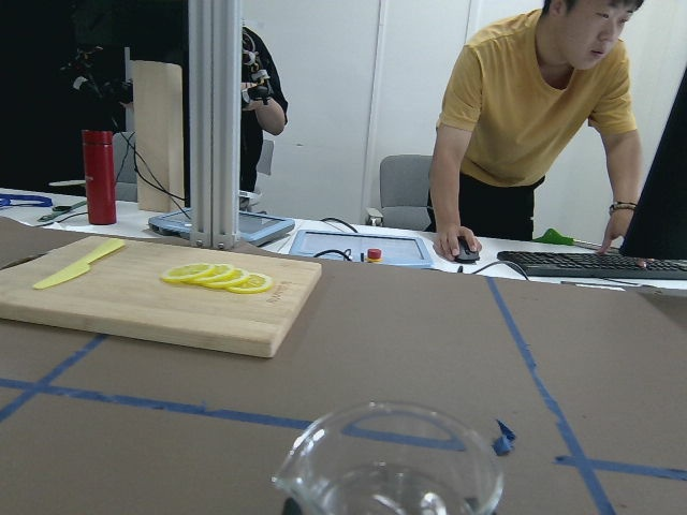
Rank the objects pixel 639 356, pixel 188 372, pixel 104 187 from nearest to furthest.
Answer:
pixel 188 372
pixel 639 356
pixel 104 187

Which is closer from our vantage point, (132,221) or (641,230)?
(641,230)

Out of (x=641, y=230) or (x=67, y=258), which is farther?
(x=641, y=230)

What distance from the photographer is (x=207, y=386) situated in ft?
1.277

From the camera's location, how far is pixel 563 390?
42.8 cm

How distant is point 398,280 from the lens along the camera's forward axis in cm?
66.7

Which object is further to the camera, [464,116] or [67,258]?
[464,116]

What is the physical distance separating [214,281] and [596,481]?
0.395 metres

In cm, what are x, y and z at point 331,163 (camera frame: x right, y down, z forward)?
(-7.1, -47.8, 257.5)

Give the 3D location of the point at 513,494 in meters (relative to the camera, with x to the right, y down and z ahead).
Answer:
(0.104, 0.147, 0.305)

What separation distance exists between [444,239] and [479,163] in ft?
1.635

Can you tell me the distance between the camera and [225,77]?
2.133ft

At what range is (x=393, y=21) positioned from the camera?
2371 millimetres

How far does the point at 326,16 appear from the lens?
2.386 meters

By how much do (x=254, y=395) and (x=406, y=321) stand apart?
0.694 ft

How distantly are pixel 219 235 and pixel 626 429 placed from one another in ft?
1.775

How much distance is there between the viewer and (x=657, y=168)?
70.2 centimetres

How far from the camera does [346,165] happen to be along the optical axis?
2.570 meters

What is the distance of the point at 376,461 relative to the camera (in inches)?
11.22

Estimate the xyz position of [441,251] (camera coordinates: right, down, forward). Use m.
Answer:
(0.227, -0.010, 1.165)

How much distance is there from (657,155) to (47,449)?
779mm

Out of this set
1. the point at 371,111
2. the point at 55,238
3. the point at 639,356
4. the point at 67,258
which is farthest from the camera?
the point at 371,111

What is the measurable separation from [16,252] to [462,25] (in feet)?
7.375
